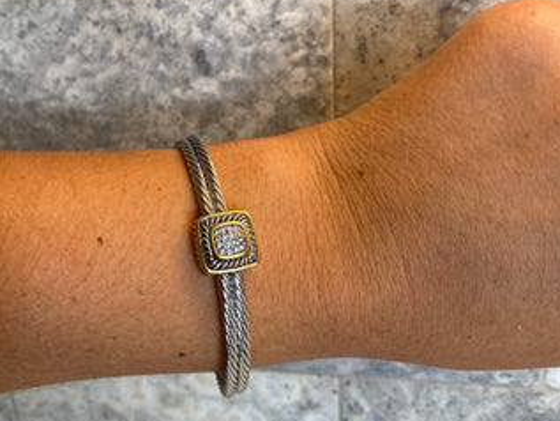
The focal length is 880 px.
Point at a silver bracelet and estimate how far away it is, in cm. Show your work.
Position in the image: (223, 259)
Opposite edges: (195, 135), (244, 388)
Span in the image = √((244 − 195)² + (388 − 135)²) = 258 px
Real span ≈ 6.1 cm
Depth = focal length × real span / span in the image = 880 × 6.1 / 258 = 20.8 cm
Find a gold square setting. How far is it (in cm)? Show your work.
Position in the image: (227, 241)
Opposite edges: (223, 211), (230, 271)
Span in the image = √((230 − 223)² + (271 − 211)²) = 60 px
Real span ≈ 1.4 cm
Depth = focal length × real span / span in the image = 880 × 1.4 / 60 = 20.5 cm
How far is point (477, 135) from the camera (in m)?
0.213
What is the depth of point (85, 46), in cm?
27.3
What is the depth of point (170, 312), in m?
0.212
